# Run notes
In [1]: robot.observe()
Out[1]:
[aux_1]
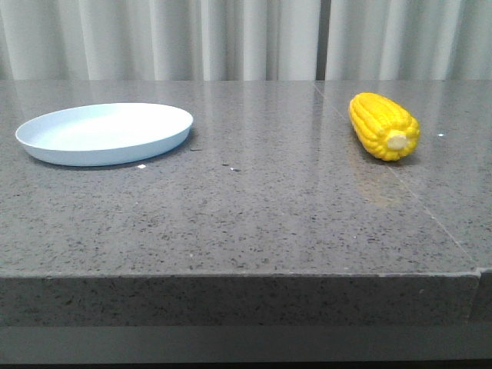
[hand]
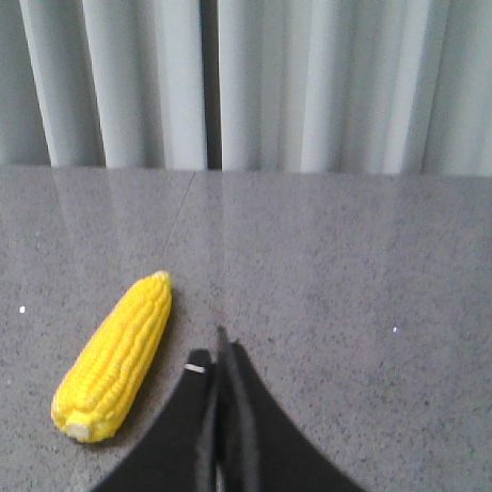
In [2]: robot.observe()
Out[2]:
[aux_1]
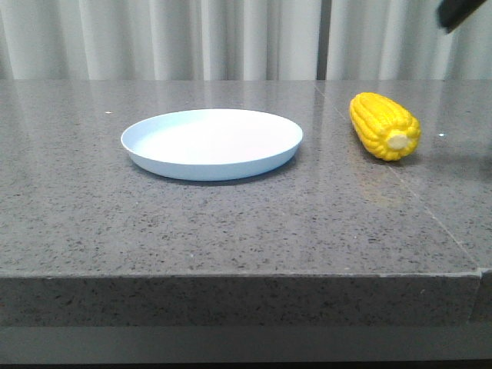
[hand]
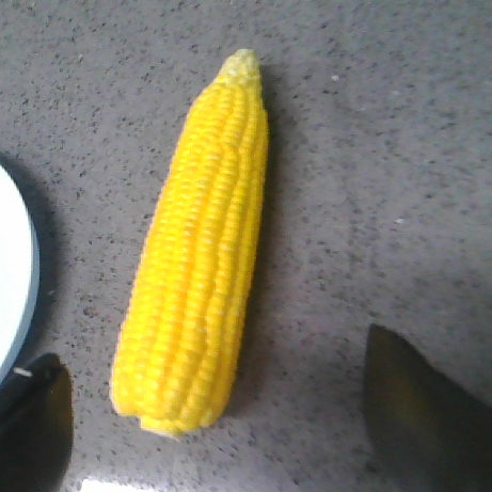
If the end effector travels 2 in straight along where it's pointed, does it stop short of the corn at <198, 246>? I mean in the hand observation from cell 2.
Yes
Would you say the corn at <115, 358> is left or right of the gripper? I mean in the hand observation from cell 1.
left
